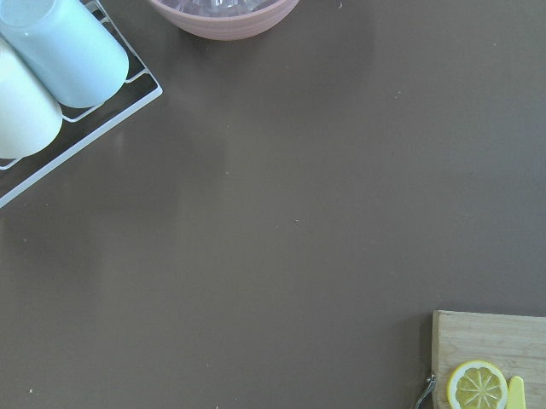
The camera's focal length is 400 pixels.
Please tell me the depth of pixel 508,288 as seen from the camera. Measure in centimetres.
37.6 centimetres
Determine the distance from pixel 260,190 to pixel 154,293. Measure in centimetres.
13.8 centimetres
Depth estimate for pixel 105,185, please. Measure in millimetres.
383 millimetres
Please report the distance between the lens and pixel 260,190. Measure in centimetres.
38.4 centimetres
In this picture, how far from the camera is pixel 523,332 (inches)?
13.3 inches
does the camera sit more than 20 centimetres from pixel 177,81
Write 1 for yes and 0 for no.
1
